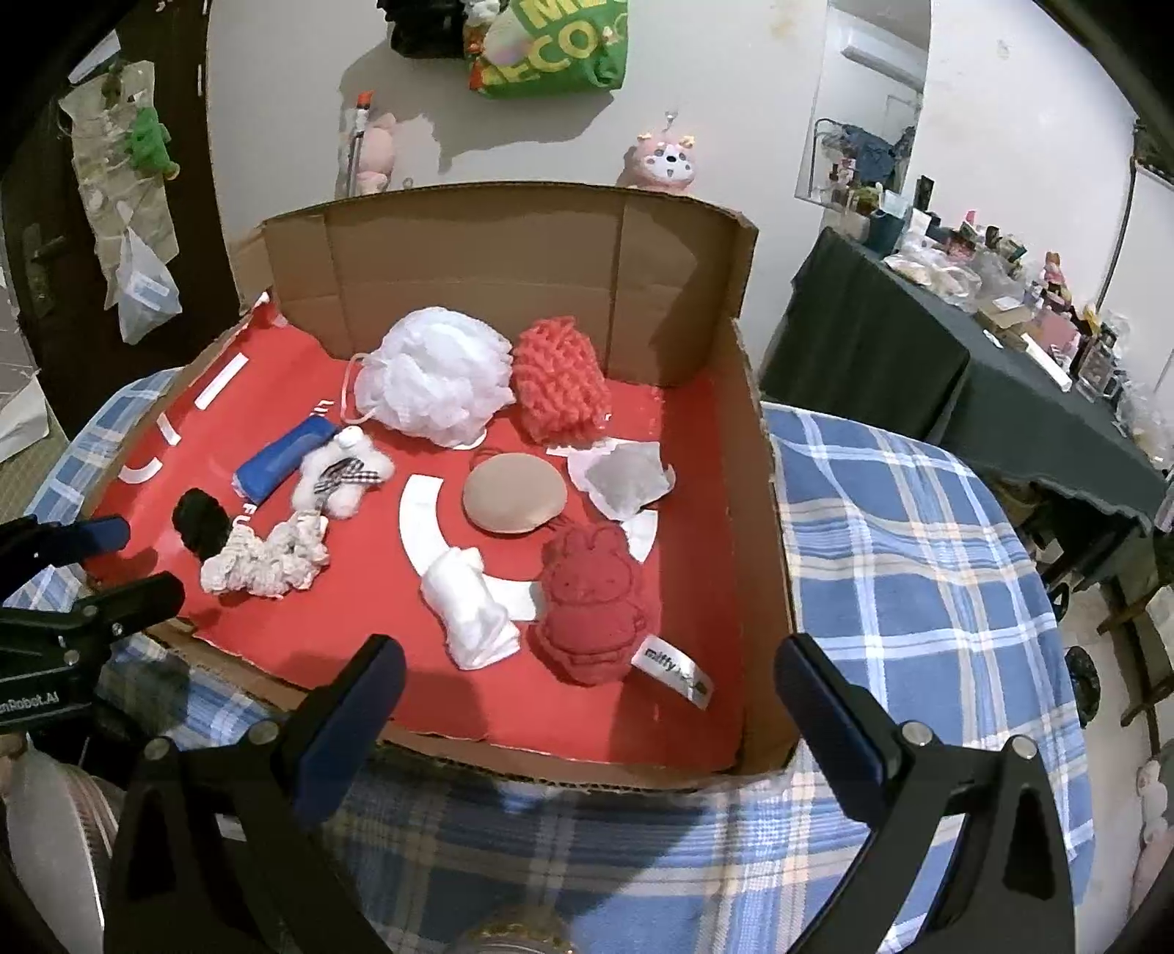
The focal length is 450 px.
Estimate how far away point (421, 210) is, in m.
0.230
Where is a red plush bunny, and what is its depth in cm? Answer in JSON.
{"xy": [593, 627], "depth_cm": 16.2}
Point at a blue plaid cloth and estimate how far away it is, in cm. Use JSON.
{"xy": [902, 551], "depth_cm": 22.5}
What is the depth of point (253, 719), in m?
0.143
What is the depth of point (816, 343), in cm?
92.6
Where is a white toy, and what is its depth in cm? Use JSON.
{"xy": [478, 630], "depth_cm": 16.5}
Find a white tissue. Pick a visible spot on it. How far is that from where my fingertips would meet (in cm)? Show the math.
Where the fingertips would meet: at (591, 633), depth ≈ 12.9 cm
White tissue: at (621, 478), depth ≈ 23.7 cm
Forward = object depth − fingertip depth = 23.7 − 12.9 = 10.8 cm
Right of the fingertips ≈ 1.7 cm
Down from the fingertips ≈ -5.3 cm
Distance = √(forward² + right² + down²) = √(10.8² + 1.7² + (-5.3)²) = 12.1 cm
